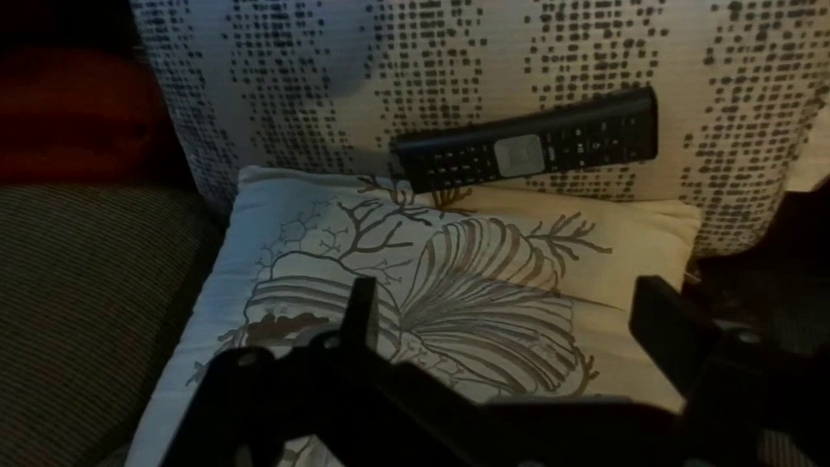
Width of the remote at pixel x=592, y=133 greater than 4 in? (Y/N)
N
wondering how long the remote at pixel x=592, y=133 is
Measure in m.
0.187
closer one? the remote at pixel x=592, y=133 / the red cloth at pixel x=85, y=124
remote
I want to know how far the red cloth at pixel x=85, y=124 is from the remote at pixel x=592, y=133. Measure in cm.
54.8
